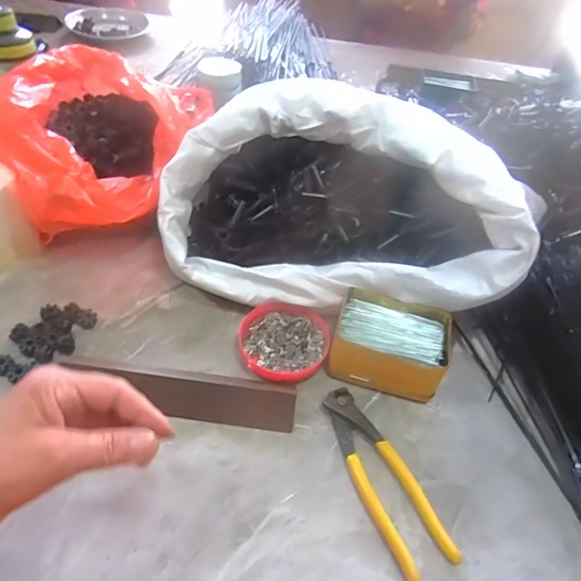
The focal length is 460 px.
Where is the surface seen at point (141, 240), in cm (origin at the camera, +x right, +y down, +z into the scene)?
(-19.2, -6.5, 59.6)

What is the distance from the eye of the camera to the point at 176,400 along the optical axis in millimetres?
423

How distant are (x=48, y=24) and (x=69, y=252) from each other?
2.602 feet

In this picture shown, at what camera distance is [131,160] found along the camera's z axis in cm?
59.6

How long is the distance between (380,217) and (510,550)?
33.5 cm

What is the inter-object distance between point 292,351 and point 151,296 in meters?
0.175

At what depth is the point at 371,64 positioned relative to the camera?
108.8cm

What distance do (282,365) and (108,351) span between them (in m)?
0.176

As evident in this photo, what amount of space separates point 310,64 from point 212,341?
2.540 ft

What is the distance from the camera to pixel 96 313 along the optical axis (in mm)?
488

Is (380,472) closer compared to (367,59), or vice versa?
(380,472)

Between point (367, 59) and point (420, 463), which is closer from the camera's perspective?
point (420, 463)

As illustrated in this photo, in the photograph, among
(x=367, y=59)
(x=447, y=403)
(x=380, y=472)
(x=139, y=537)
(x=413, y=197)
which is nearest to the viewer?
(x=139, y=537)

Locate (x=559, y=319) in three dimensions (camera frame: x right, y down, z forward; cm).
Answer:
(28.4, 3.0, 48.8)

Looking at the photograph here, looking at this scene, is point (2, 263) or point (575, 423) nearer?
point (575, 423)

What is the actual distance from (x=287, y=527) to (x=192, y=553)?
7.5 cm

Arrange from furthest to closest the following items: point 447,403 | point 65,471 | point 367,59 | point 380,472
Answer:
point 367,59
point 447,403
point 380,472
point 65,471

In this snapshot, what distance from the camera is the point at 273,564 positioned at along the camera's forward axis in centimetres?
34.9

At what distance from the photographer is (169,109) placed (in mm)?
582

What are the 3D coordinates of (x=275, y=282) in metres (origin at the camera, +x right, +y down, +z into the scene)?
(-0.016, -0.008, 0.488)

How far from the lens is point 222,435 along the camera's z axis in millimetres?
416

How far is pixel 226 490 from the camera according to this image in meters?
0.383

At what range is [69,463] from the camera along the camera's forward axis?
26.4 centimetres
